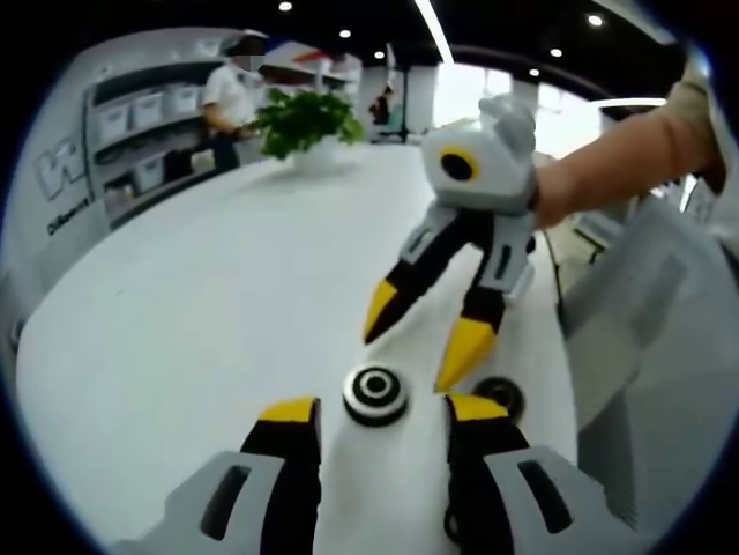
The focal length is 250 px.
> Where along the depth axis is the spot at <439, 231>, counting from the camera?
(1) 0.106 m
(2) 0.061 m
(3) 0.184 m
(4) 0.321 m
3
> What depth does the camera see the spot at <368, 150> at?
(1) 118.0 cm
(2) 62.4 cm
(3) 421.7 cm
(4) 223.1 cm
1
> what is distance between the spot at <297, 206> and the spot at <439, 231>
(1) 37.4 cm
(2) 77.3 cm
1
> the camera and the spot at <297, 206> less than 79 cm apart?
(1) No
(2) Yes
2
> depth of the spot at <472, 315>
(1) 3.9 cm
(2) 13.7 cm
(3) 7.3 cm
2
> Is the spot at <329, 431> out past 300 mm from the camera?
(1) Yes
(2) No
2
